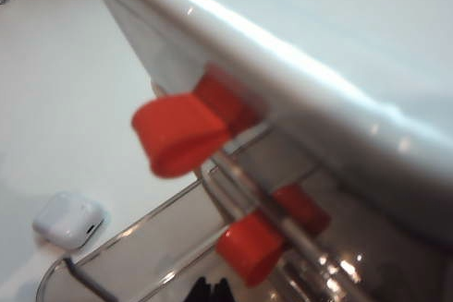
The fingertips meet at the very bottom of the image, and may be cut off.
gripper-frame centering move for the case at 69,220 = 14.7 centimeters left, then 16.4 centimeters down
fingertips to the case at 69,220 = 29.5 centimeters
